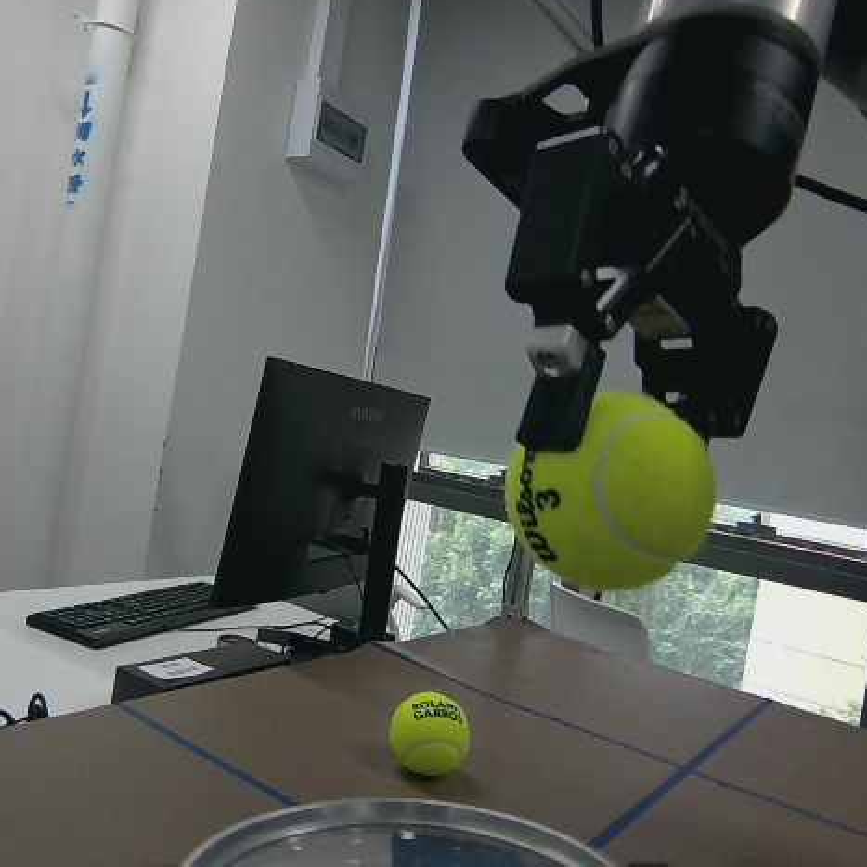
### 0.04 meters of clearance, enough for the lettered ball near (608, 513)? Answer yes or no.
no

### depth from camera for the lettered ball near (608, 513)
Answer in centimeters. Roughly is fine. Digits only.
27

